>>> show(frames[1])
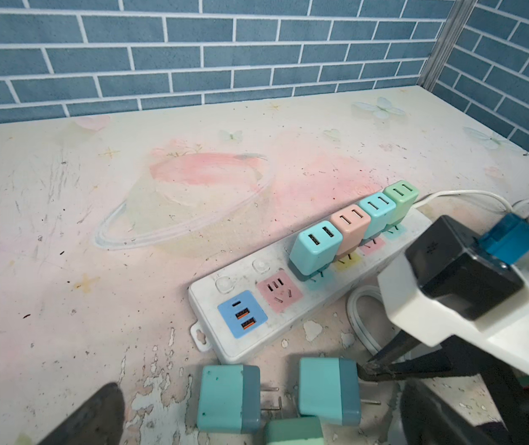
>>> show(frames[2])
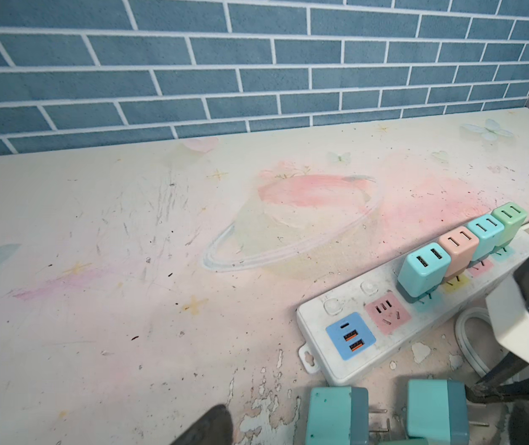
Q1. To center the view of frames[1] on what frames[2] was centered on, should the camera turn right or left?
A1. left

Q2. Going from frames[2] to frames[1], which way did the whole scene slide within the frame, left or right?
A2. left

